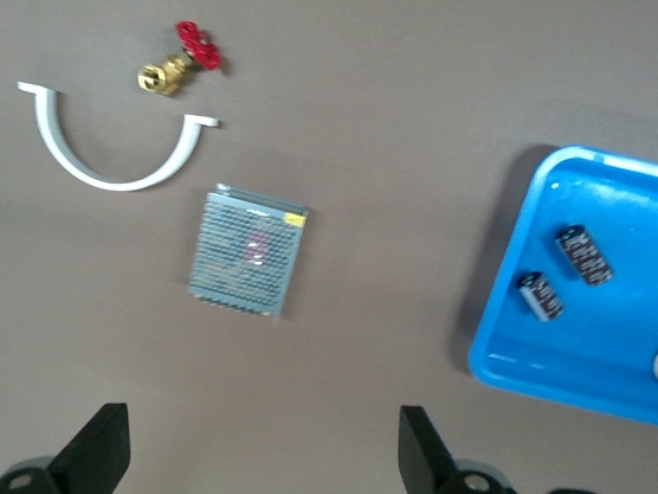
Query: If the frame were rotated by two half-turns, where would the red-handled brass valve sit relative to the white curved bracket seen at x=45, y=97, left or right?
Result: right
Query: With only rightward moves allowed in the camera's view, which of the red-handled brass valve or the white curved bracket should be moved to close the gap between them?
Result: the white curved bracket
Query: In a 1x2 grid whose cells are indexed by increasing x, which cell contains the capacitor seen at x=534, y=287, column 0 or column 1?
Result: column 1
Query: Should someone who says the capacitor appears left of the gripper in the wrist camera view be corrected?
Result: yes
